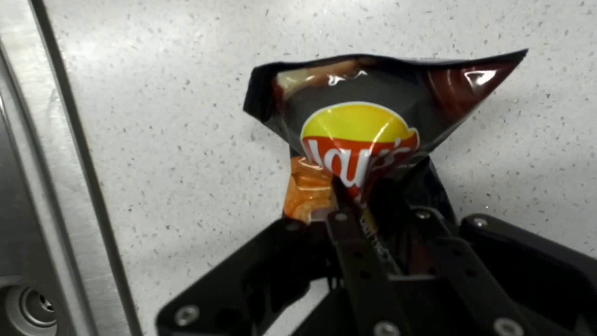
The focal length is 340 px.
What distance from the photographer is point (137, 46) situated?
8.26 inches

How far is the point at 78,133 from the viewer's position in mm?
219

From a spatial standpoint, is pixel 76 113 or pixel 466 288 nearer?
pixel 466 288

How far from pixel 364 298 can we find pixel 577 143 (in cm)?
21.1

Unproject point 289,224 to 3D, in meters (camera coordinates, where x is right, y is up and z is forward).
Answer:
(-0.004, -0.021, 0.121)

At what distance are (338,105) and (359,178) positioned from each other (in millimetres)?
30

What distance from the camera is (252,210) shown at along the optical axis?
22.3 cm

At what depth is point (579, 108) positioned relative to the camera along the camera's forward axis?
208mm

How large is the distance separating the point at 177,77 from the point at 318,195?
12.2cm

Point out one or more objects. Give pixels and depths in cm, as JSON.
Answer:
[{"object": "black packet", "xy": [368, 89], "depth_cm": 13.6}]

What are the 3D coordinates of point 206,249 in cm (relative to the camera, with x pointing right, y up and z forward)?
(-6.3, -5.7, 22.8)

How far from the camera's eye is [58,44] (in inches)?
8.30

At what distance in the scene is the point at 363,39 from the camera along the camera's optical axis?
0.206 metres

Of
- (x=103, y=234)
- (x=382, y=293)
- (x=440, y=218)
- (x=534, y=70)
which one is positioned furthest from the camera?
(x=103, y=234)

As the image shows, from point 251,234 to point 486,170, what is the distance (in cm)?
15.6

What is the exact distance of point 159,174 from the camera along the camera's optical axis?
0.221m

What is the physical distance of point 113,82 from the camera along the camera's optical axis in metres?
0.213

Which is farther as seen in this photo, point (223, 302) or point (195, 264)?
point (195, 264)
